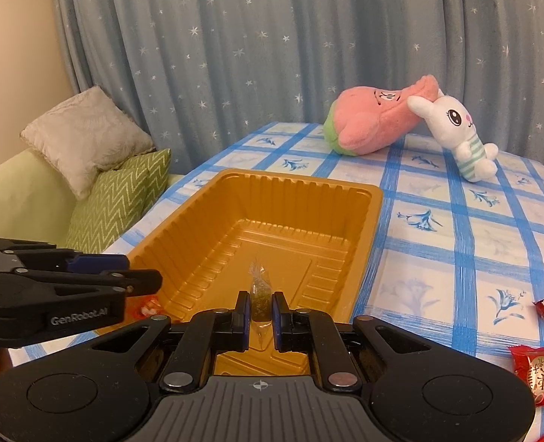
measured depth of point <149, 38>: 82.1 centimetres
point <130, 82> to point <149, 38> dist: 25.2 centimetres
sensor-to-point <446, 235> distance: 31.2 centimetres
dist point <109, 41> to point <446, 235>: 132.2 centimetres
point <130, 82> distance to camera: 100.1 centimetres
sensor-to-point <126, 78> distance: 98.5 centimetres
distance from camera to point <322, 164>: 51.1 centimetres
